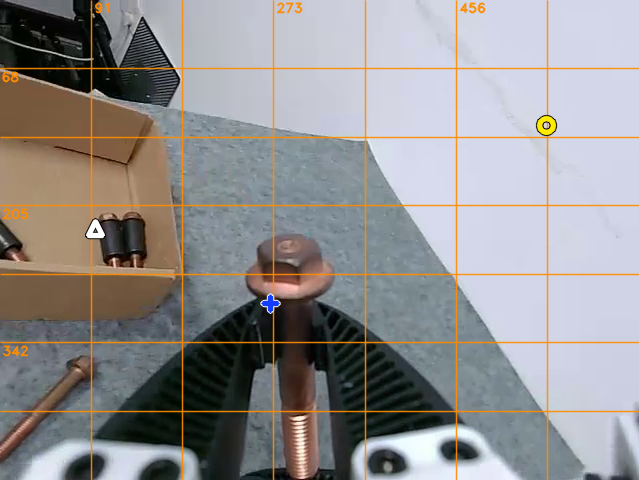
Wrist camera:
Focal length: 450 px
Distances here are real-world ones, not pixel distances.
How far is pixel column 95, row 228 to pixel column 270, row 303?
32.6 cm.
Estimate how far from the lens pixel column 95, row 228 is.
39.6 cm.
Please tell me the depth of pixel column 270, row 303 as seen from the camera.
12.0 cm.
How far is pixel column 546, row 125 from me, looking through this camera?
54.8 cm.
